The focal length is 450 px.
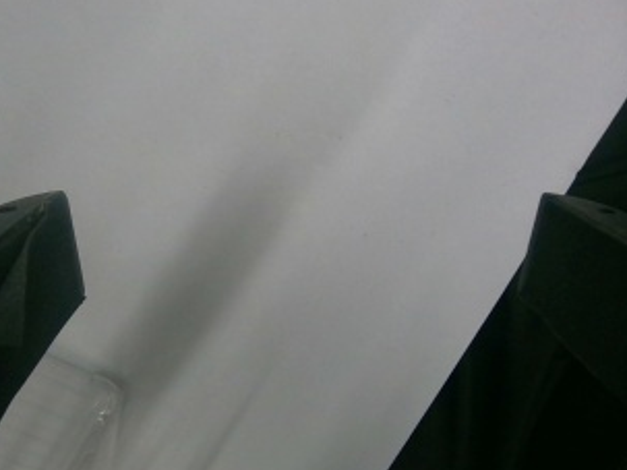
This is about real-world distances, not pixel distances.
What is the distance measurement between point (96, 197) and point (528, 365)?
23.6cm

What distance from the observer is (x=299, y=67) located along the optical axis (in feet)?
0.516

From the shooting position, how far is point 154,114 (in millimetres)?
145

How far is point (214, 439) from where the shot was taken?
0.556 feet

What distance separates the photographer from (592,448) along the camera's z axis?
258 mm

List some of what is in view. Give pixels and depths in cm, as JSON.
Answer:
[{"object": "tray", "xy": [85, 417], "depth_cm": 15.3}]

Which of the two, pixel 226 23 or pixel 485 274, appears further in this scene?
pixel 485 274

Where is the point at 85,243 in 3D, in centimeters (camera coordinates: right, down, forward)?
(-7.6, 0.3, 14.4)

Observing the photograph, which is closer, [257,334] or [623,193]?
[257,334]

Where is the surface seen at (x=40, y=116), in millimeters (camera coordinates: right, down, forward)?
(-86, -37, 134)

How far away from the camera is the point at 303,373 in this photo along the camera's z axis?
0.580ft

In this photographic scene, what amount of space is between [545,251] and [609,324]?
0.017m

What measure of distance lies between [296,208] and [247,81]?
0.047m

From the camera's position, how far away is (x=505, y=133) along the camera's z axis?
7.39 inches

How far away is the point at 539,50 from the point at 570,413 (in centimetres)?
19.4

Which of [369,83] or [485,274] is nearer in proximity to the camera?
[369,83]

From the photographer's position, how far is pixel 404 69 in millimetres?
170

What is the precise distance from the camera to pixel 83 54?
0.135 metres
